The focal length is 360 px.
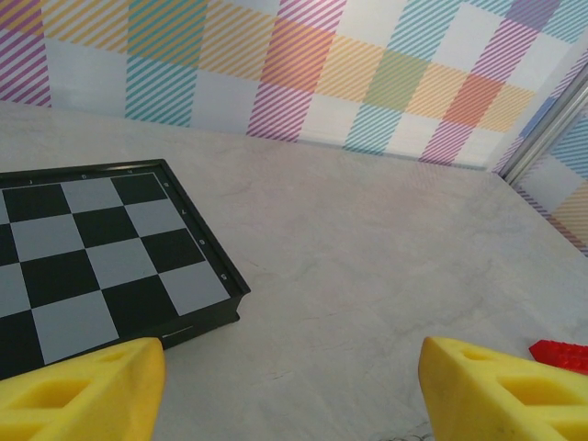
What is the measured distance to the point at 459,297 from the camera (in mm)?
421

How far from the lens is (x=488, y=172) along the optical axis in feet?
2.593

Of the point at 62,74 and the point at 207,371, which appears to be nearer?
the point at 207,371

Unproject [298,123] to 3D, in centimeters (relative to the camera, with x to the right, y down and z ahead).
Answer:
(1.5, -15.7, 57.9)

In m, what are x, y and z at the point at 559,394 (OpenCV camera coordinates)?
(0.050, 0.032, 0.066)

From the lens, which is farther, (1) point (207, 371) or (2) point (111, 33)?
(2) point (111, 33)

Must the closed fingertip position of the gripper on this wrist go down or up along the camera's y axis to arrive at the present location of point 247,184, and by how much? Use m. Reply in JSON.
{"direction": "up", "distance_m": 0.082}

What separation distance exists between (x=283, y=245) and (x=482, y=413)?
0.330 metres

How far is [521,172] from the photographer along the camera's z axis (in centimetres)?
77.2

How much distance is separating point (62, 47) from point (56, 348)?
0.376 metres

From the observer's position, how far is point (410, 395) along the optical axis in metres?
0.304

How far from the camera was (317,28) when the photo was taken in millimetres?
489

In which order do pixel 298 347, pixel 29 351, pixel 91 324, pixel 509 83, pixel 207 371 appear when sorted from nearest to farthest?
pixel 29 351 → pixel 91 324 → pixel 207 371 → pixel 298 347 → pixel 509 83

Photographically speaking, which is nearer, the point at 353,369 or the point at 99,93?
the point at 353,369

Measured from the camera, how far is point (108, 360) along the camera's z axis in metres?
0.079

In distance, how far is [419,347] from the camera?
0.345 m

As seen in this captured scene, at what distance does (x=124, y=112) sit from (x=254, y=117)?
0.184 metres

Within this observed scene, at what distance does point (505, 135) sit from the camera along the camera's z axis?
73.0cm

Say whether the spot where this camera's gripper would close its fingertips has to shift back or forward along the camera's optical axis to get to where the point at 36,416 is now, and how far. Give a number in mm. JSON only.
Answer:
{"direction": "back", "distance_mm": 33}

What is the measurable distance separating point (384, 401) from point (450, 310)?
0.156 m

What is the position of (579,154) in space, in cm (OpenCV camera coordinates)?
(56.1, -12.9, 69.0)

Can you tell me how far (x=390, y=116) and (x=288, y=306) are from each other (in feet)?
1.386

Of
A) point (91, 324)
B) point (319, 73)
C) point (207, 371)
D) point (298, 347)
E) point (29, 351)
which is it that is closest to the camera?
point (29, 351)

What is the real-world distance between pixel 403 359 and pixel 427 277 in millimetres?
132

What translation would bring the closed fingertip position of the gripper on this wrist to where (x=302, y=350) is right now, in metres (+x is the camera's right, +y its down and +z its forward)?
(0.011, 0.074, 0.212)

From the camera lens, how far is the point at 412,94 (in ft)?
1.975

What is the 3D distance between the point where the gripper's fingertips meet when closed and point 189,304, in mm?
182
